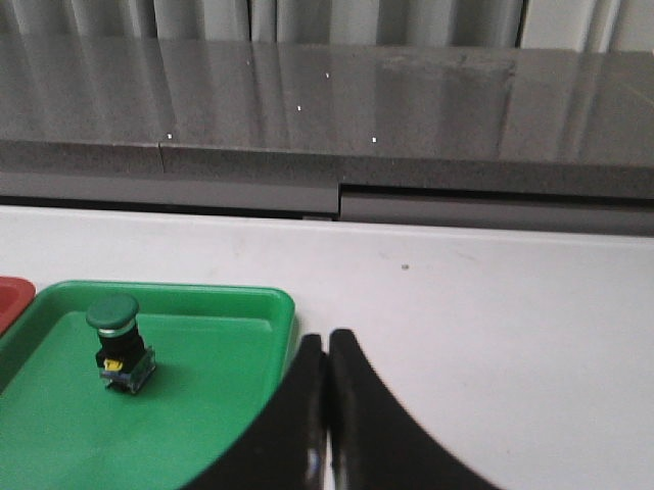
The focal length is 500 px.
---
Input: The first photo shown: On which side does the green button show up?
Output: Left.
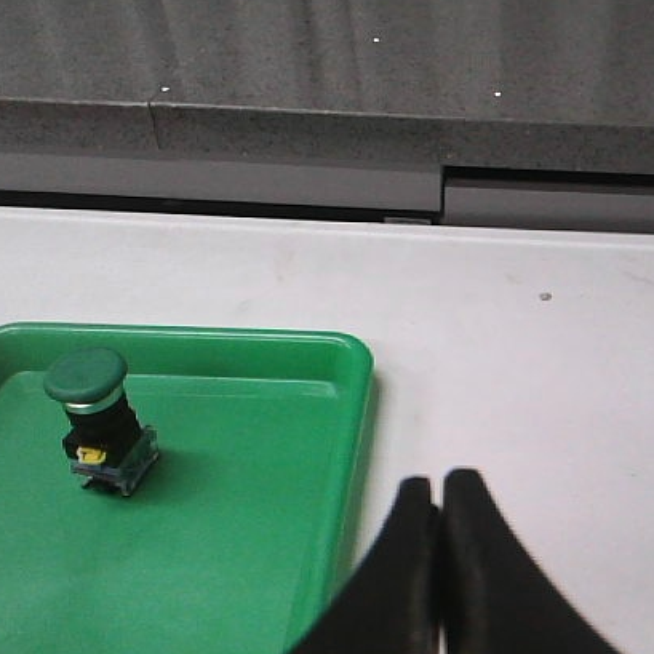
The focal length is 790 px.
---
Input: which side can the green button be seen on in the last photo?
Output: Left.
